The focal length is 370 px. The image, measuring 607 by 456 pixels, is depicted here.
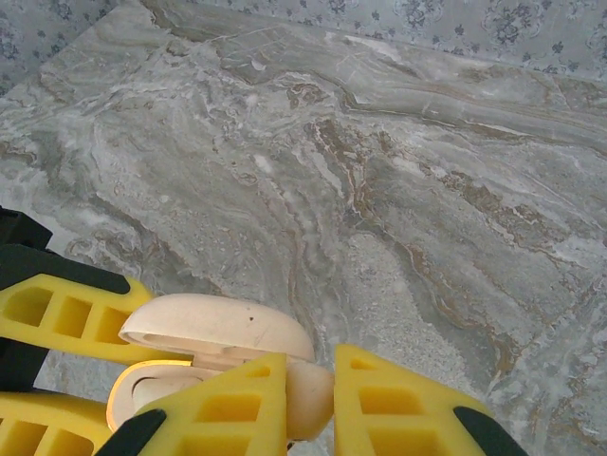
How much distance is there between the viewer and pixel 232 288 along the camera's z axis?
33.9 cm

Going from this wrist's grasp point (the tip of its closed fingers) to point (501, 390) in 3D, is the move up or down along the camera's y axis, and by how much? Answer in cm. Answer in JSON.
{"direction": "down", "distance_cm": 8.5}

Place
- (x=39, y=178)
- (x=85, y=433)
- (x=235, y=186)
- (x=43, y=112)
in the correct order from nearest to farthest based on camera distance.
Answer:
(x=85, y=433) < (x=235, y=186) < (x=39, y=178) < (x=43, y=112)

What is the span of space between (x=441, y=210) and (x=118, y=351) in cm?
31.6

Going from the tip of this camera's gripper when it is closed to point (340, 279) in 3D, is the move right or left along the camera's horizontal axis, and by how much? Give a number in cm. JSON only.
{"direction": "right", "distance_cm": 3.0}

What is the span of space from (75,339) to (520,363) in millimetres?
297

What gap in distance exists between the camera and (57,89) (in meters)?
0.535

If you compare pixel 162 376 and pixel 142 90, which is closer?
pixel 162 376

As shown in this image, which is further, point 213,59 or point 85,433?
point 213,59

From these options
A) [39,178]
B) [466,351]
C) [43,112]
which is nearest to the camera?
[466,351]

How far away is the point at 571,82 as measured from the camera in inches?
16.83

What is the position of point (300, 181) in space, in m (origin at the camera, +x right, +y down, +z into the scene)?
(-0.005, -0.049, 0.395)

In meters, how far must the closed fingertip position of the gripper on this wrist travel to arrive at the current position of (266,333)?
0.014

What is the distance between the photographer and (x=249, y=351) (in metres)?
0.095

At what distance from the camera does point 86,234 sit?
0.390 m

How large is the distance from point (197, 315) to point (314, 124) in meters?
0.375

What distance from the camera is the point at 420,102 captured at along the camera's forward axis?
0.438 m

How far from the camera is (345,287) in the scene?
327 mm

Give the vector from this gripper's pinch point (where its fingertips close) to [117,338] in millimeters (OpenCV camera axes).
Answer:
(-59, -1, 21)

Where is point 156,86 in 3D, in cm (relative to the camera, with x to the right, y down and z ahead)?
(-20.7, -19.6, 51.2)

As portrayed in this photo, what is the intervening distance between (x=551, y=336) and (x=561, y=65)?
35.0cm

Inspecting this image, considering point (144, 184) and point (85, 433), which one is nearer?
point (85, 433)

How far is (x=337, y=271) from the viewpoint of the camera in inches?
13.25

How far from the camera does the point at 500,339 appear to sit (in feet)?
0.952

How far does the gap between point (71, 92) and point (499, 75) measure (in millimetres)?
578

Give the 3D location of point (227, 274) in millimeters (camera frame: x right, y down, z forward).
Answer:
(-73, 43, 347)

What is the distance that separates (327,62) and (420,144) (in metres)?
0.188
